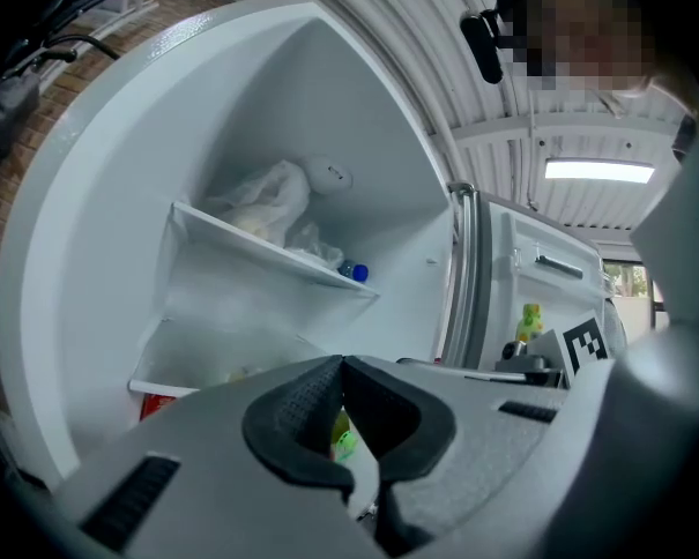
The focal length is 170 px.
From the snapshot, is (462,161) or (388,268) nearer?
(388,268)

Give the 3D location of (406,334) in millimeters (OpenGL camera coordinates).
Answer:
(119, -116, -352)

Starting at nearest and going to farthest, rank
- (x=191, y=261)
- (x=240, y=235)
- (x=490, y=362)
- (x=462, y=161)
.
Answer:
(x=240, y=235), (x=490, y=362), (x=191, y=261), (x=462, y=161)

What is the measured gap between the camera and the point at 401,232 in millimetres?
427

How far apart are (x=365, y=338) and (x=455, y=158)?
1653mm

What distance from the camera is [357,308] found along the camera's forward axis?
448 mm

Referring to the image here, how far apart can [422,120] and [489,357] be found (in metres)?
1.66

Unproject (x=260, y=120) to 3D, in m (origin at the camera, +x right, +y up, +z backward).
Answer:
(-0.151, 0.272, -0.213)

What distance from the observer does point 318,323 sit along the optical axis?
0.52 metres

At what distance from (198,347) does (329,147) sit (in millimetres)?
548

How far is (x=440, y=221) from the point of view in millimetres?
366

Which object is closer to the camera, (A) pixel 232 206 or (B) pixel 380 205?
(A) pixel 232 206

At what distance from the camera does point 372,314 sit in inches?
16.38

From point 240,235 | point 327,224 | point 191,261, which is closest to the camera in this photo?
point 240,235

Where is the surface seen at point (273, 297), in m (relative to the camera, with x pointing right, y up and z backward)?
(-0.231, -0.056, -0.503)

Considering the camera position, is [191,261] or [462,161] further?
[462,161]

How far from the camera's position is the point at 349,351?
1.395 feet

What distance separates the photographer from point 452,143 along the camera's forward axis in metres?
1.06

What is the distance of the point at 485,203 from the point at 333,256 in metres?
0.36

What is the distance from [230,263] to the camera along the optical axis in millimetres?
407

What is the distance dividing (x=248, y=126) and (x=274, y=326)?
1.679 feet

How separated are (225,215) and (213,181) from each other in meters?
0.13

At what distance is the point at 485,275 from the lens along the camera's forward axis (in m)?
0.28
